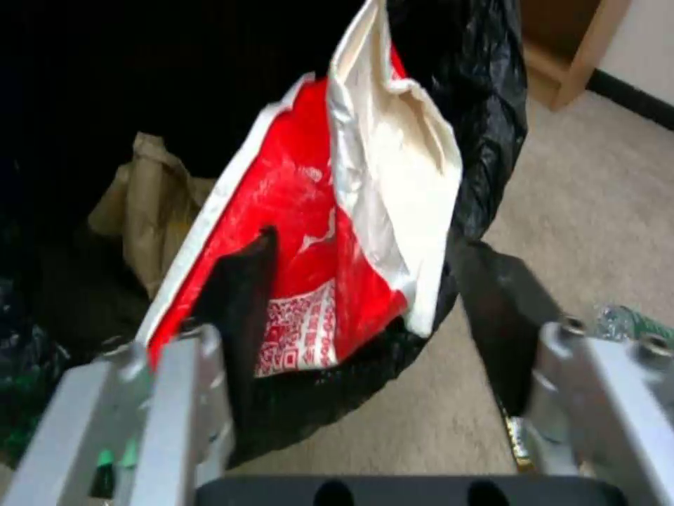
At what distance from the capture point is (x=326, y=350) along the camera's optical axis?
121 mm

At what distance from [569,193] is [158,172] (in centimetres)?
70.7

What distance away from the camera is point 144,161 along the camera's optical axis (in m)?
0.214

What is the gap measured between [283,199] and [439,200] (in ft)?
0.215

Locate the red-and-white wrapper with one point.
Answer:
(330, 232)

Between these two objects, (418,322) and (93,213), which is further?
(93,213)

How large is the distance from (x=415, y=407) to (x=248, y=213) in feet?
0.814

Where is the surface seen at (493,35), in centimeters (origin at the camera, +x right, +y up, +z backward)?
(7.7, 8.1, -17.0)

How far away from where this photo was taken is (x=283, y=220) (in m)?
0.141

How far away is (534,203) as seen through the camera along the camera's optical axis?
602 millimetres

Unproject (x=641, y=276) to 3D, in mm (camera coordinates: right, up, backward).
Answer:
(471, -29, -528)

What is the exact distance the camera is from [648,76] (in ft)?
3.250

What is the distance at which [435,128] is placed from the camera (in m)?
0.146

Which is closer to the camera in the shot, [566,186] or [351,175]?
[351,175]

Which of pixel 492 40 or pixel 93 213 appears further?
pixel 93 213

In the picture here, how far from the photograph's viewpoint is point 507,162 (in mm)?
163

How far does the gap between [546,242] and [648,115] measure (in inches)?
32.13

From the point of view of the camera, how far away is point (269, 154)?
15.1cm
